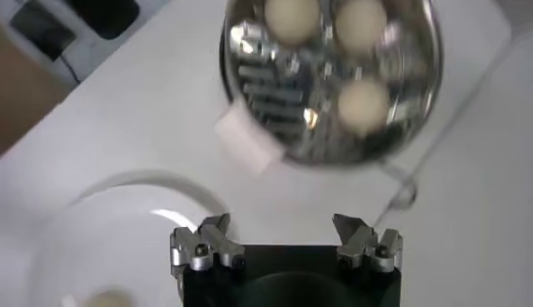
How wide is the baozi from the gripper's point of view? Tell me briefly.
Answer:
Close to 6.9 cm.
Tell me which of the plate and the baozi is more distant from the lens. Answer in a sentence.
Answer:
The plate is further.
Please compute the straight-line distance between the plate at x=109, y=226 and the steamer at x=275, y=93. Tell me briefly.
Answer:
About 35.3 cm, straight-line.
